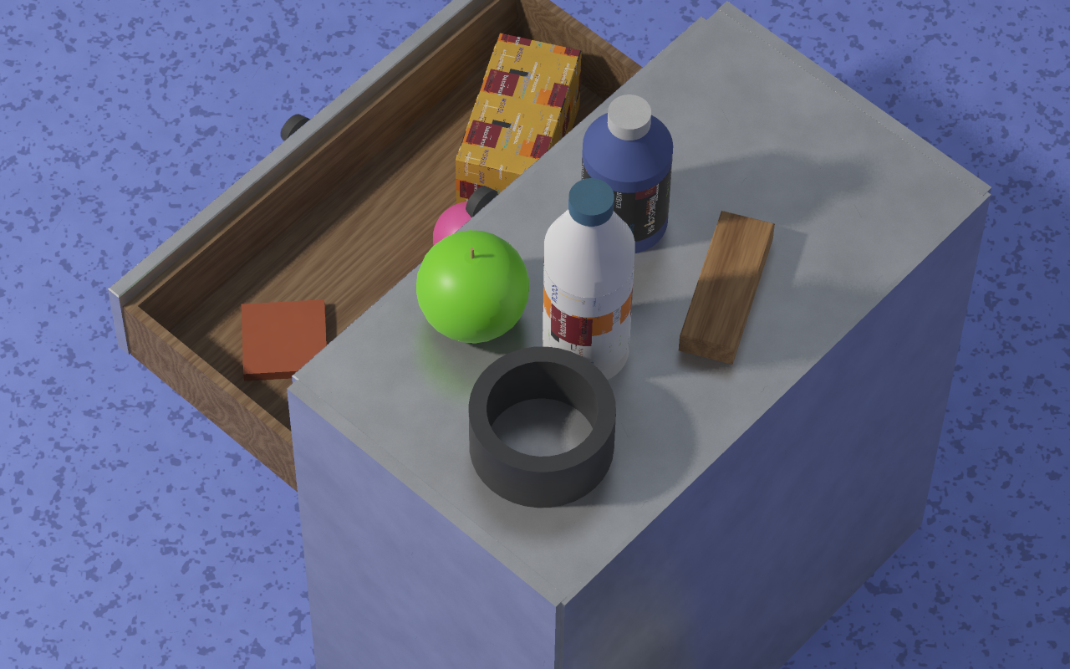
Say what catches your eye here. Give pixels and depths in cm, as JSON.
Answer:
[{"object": "block", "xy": [726, 287], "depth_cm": 236.0}, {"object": "bottle", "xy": [633, 165], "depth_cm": 232.2}]

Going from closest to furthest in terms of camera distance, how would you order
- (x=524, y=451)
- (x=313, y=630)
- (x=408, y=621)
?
(x=524, y=451)
(x=408, y=621)
(x=313, y=630)

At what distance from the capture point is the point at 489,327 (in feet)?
7.60

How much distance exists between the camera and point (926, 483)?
2770 mm

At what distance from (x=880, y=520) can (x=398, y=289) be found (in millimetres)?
537

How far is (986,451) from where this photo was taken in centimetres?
287.6

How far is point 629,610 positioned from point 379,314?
0.899ft

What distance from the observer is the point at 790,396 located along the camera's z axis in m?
2.35

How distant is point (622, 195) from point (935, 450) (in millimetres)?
511

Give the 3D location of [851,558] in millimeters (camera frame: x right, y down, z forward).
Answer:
(258, 183, 2728)

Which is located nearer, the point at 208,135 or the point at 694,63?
the point at 694,63

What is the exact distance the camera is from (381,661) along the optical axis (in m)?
2.57

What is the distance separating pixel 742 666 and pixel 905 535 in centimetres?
22.8

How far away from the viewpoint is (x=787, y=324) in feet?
7.77

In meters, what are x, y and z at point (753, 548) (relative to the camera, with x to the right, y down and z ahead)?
(0.164, 0.160, 2.501)

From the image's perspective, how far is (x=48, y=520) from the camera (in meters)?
2.83

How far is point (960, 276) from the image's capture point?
2495 millimetres
